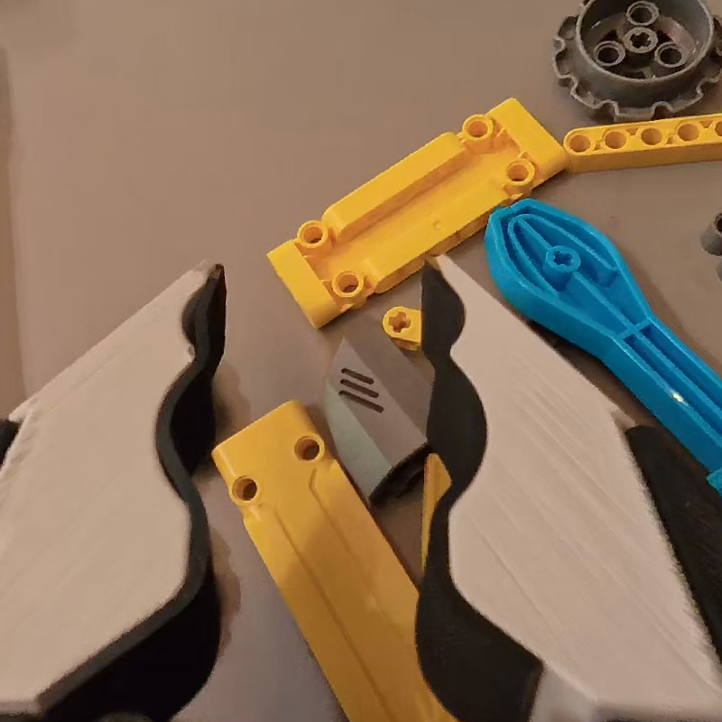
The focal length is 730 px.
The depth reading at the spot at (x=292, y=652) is 15.3cm.
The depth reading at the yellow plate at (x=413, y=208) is 17.9cm.
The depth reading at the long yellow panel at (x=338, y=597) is 14.7cm.
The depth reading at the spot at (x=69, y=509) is 8.0cm.
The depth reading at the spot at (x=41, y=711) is 6.1cm.
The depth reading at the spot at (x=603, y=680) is 6.7cm.
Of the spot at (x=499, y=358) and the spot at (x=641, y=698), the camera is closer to the spot at (x=641, y=698).
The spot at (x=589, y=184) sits 17.9cm from the camera.
